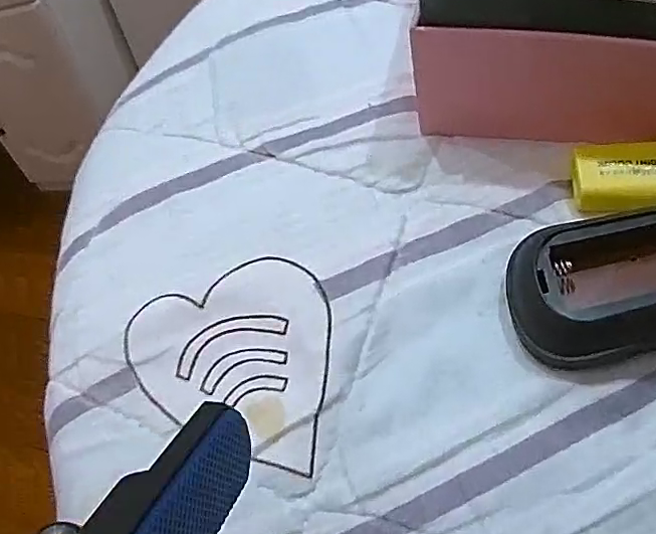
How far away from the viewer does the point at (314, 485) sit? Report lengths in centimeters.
15.3
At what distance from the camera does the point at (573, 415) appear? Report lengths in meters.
0.148
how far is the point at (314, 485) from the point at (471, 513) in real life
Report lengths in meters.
0.040
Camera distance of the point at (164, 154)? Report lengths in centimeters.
22.5
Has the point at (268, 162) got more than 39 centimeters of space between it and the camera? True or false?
False
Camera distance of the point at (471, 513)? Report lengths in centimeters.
14.1
